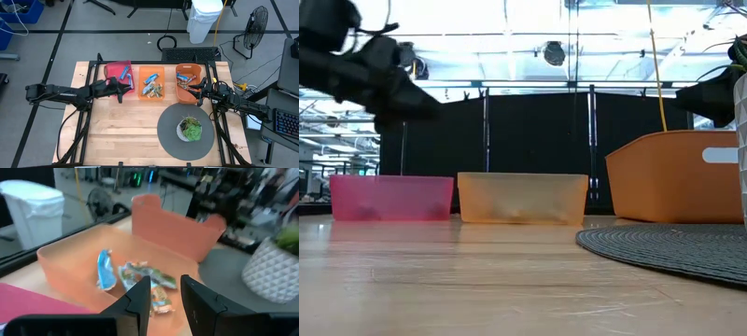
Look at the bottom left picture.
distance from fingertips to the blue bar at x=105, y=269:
0.224 meters
